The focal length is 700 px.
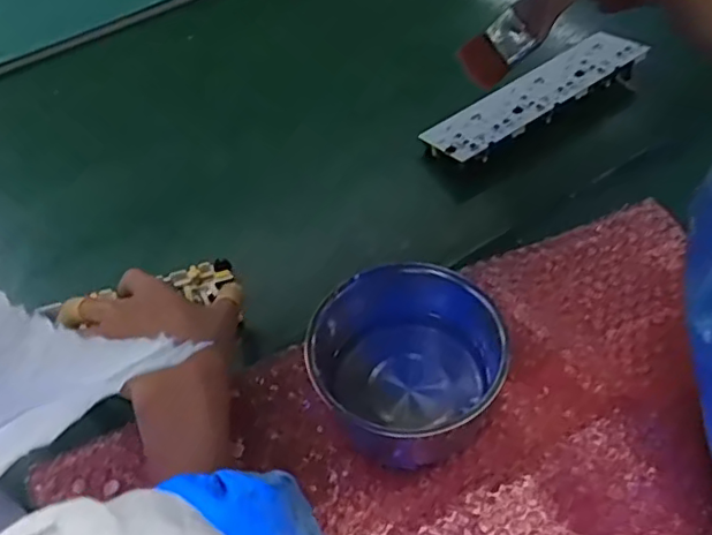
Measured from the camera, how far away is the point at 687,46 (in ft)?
2.106

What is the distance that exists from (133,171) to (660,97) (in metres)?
0.503

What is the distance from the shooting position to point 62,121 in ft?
2.417

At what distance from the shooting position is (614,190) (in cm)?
59.4

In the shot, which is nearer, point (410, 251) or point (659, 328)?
point (659, 328)

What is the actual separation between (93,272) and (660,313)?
1.697 feet

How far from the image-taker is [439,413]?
0.463m

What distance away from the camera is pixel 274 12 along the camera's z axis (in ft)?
2.479

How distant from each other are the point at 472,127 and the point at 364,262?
0.158 metres

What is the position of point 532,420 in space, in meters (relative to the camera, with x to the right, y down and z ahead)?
(0.116, 0.100, 0.457)

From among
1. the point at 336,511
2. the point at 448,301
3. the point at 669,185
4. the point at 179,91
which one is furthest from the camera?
the point at 179,91

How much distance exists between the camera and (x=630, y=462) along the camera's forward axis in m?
0.406

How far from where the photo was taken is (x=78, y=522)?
0.151 m

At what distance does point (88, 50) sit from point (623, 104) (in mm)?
554

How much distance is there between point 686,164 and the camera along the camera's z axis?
0.595m

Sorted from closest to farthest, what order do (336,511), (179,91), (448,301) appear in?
(336,511) < (448,301) < (179,91)

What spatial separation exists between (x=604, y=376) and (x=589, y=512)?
0.085 m

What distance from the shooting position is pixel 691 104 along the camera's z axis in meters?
0.636

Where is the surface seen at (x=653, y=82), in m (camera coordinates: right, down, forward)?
(0.284, -0.176, 0.666)

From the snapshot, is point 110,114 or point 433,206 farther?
point 110,114

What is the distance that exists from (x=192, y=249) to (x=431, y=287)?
0.299 m

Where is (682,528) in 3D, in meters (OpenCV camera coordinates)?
(0.185, 0.148, 0.395)

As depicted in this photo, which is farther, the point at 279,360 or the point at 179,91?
the point at 179,91
